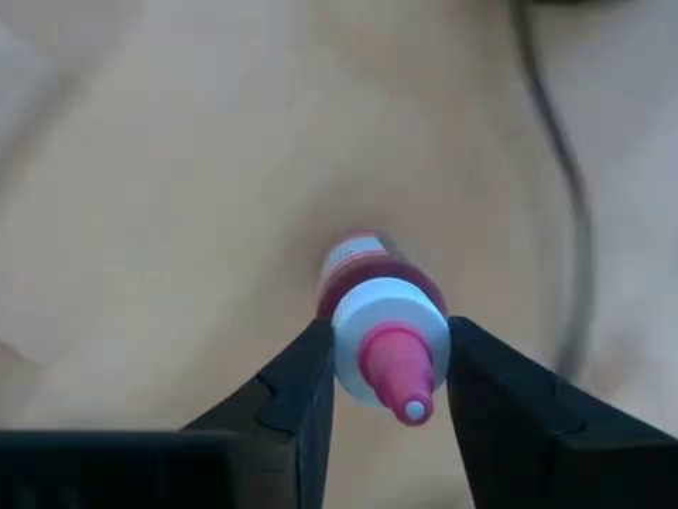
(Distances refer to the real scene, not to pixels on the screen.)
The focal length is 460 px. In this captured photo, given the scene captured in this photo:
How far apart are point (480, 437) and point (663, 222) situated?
199 mm

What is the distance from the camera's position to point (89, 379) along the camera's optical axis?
20.2 cm

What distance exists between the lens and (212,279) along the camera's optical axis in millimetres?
201

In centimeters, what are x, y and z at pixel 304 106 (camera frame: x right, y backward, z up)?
(-1.5, -19.4, 6.2)

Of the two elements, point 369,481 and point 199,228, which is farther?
point 369,481

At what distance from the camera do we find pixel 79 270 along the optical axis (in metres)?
0.194

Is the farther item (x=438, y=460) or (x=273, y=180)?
(x=438, y=460)

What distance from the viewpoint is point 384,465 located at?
22.4 centimetres

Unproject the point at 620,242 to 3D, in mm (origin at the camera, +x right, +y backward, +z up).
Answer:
(135, -219, 6)

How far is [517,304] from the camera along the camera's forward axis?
0.716ft

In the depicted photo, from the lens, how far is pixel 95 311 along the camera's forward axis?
0.649ft

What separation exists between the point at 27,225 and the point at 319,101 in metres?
0.134

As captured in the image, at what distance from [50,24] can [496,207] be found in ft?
0.661

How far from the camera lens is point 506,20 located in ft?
0.647

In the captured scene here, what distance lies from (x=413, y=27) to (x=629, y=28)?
0.098 meters

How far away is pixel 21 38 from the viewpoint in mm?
178

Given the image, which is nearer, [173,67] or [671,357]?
[173,67]
